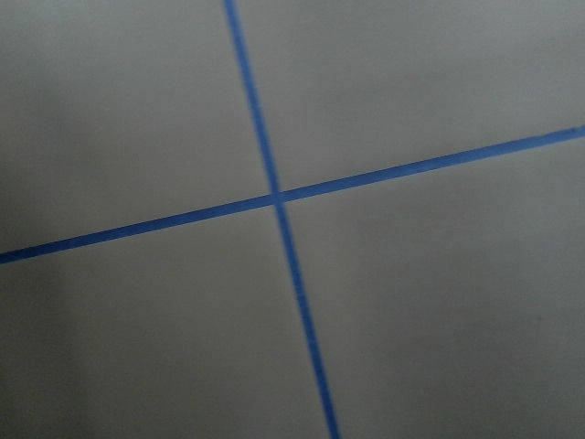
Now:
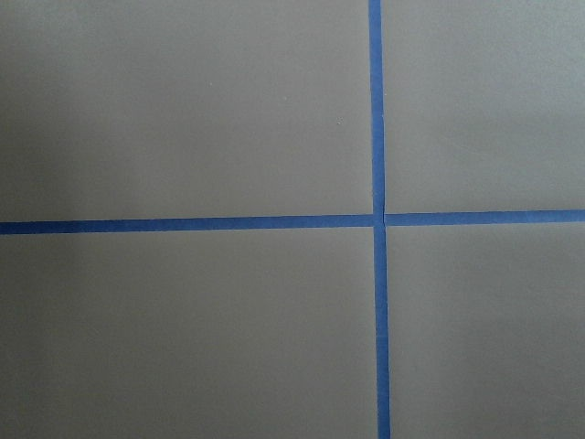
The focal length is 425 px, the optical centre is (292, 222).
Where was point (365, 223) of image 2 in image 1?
[266, 203]
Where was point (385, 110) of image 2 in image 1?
[261, 100]
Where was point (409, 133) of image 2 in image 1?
[286, 117]
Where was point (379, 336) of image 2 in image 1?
[297, 294]
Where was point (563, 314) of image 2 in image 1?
[453, 247]
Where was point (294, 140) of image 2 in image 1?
[190, 144]
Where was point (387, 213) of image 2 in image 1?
[282, 191]
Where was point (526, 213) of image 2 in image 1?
[404, 166]
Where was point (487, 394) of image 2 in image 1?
[398, 326]
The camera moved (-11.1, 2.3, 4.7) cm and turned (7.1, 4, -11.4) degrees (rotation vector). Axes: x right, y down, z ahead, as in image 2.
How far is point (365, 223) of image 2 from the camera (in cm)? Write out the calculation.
Match in image 1: (266, 203)
Lens distortion: small
Corrected for the turn = (266, 203) rotated by (-7.1, -4, 11.4) degrees = (235, 248)
Disparity in x = 235 − 365 = -130 px
Pixels from centre = 235 − 292 = -57 px
Depth = (focal length × move right − pixels from centre × move ahead) / disparity = (425 × (-11.1) − (-57) × 4.7) / (-130) = (-4717.5 − (-267.9)) / (-130) = -4449.6 / (-130) = 34.2 cm
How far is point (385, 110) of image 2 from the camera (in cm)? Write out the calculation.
Match in image 1: (261, 100)
Lens distortion: small
Corrected for the turn = (261, 100) rotated by (-7.1, -4, 11.4) degrees = (252, 148)
Disparity in x = 252 − 385 = -133 px
Pixels from centre = 252 − 292 = -40 px
Depth = (focal length × move right − pixels from centre × move ahead) / disparity = (425 × (-11.1) − (-40) × 4.7) / (-133) = (-4717.5 − (-188)) / (-133) = -4529.5 / (-133) = 34.1 cm
